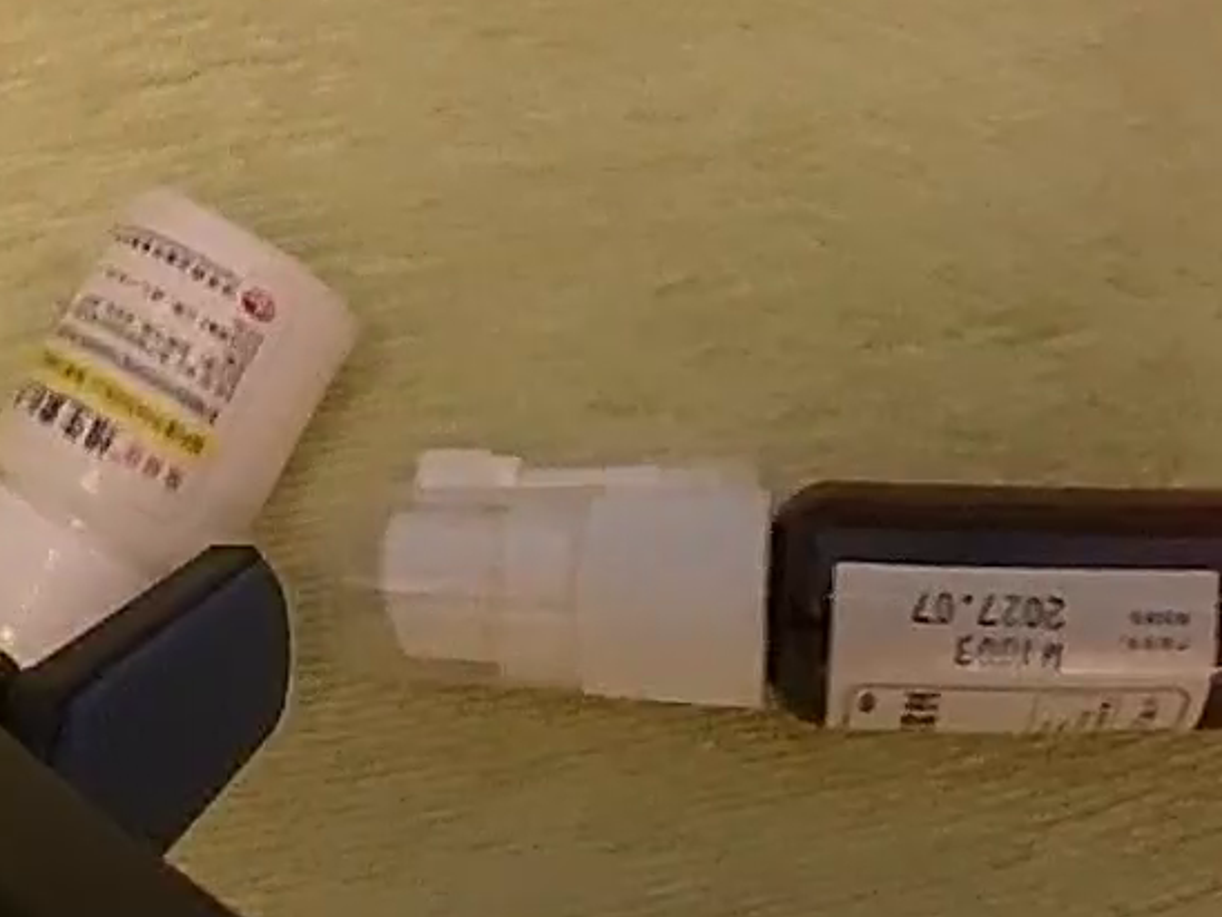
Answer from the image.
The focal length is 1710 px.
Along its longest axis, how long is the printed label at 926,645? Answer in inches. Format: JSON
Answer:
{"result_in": 1.3}
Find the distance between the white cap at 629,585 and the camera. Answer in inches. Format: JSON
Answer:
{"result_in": 5.9}
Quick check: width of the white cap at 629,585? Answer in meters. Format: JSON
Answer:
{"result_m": 0.020}
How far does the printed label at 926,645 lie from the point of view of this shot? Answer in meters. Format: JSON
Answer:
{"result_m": 0.143}
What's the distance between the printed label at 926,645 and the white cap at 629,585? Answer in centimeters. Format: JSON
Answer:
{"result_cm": 2.8}
